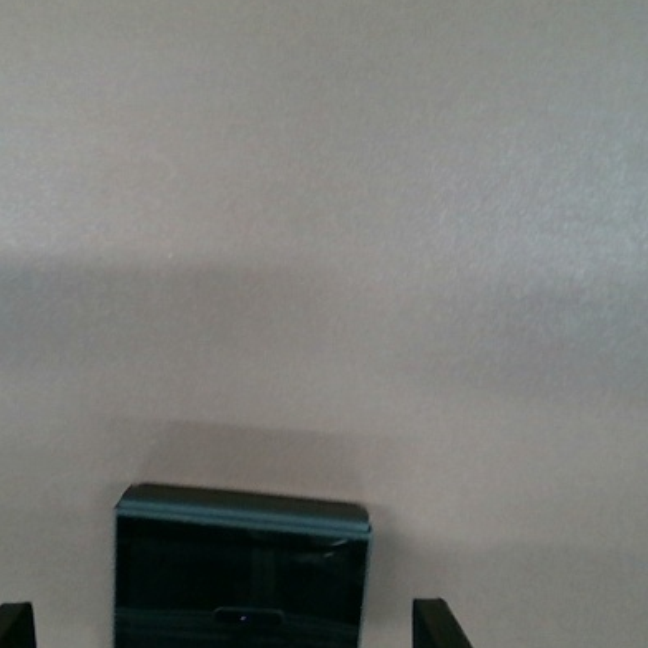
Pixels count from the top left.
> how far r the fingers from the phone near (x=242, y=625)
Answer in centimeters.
1.7 cm
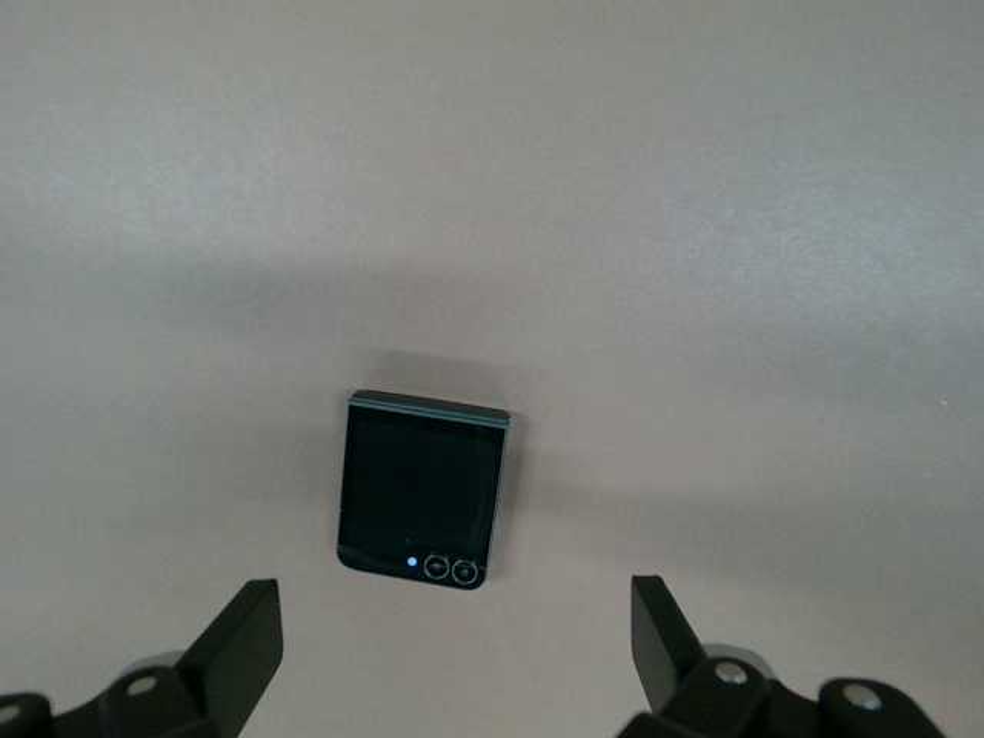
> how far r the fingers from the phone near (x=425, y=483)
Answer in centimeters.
10.1 cm
